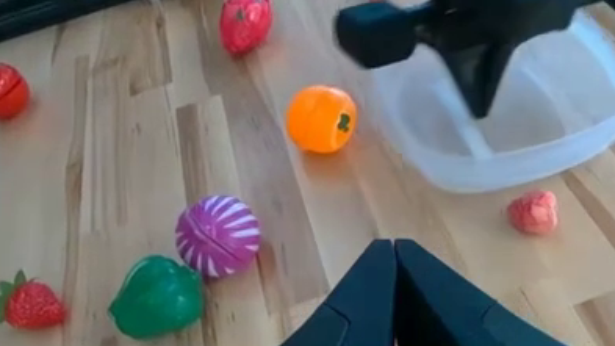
Lining up the fingers on the strawberry at 24,306 means moving them 229 millimeters left and 143 millimeters down.
For the fingertips to be even with the strawberry at 24,306, the arm must advance 188 millimeters.
Aligning the TCP with the small pink wrinkled fruit at 532,210 requires a shift to the right.
For the fingertips to be even with the small pink wrinkled fruit at 532,210, the arm must advance 202 millimeters.
